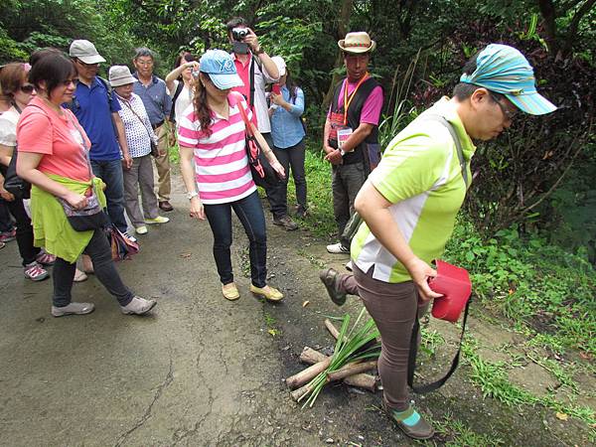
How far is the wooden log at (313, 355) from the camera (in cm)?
243.4
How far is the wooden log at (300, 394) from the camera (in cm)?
218.6
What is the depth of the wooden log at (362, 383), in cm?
226.3
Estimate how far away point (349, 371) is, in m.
2.272
